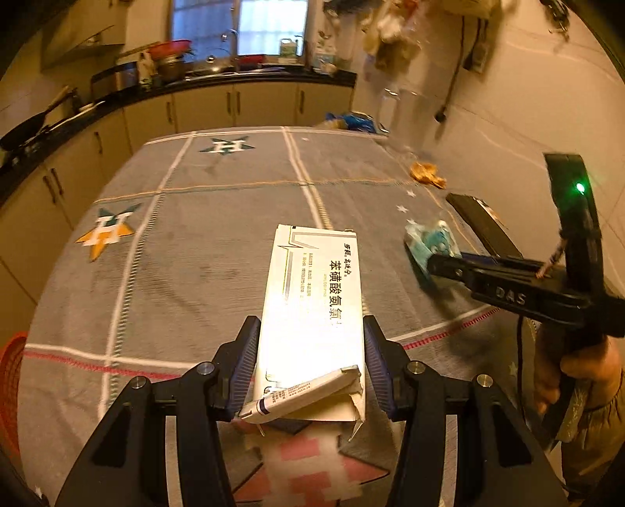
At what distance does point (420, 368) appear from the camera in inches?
2.92

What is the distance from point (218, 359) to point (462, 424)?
95mm

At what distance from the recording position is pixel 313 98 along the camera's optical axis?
3.931ft

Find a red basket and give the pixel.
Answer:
[9,390]

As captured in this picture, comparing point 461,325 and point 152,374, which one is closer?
point 152,374

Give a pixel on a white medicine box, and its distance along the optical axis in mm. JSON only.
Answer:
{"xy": [313, 307], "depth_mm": 120}

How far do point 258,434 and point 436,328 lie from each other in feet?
0.550

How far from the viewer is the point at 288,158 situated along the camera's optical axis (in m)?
0.382

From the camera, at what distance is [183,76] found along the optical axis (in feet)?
3.836

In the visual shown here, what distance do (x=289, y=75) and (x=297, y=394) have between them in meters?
1.494

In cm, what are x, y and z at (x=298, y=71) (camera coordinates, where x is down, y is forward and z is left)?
(-124.0, 123.1, 7.9)

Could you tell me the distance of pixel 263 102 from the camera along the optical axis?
116.4cm

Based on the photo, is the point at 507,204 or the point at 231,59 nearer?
the point at 507,204

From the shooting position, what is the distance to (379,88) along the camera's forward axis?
3.010ft

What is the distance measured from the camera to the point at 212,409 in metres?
0.062

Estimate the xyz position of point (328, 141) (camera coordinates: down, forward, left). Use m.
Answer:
(-0.246, 0.461, -0.037)

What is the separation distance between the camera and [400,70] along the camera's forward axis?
28.68 inches

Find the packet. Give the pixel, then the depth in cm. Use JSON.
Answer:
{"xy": [427, 243], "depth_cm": 22.0}

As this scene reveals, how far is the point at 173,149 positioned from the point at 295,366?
0.471m

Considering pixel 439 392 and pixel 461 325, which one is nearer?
pixel 439 392
